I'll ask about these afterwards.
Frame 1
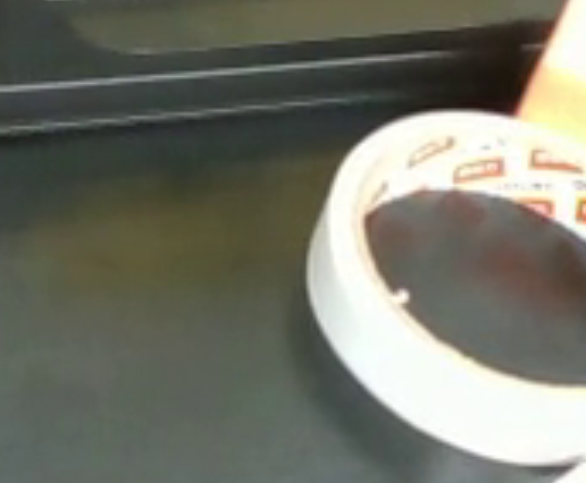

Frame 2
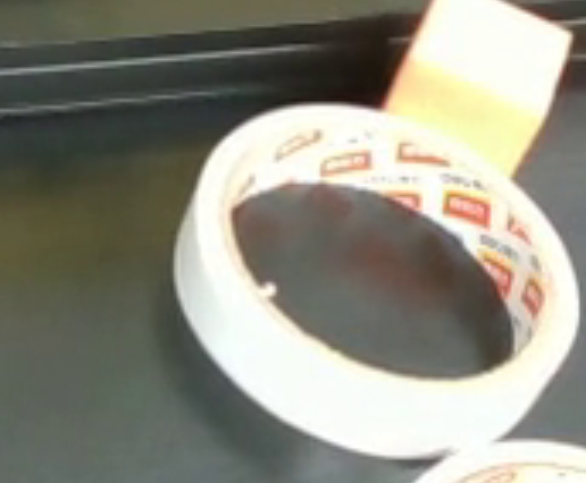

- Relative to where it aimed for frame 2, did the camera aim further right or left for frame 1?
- left
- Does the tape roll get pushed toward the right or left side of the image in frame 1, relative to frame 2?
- right
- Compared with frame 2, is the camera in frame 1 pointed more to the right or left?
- left
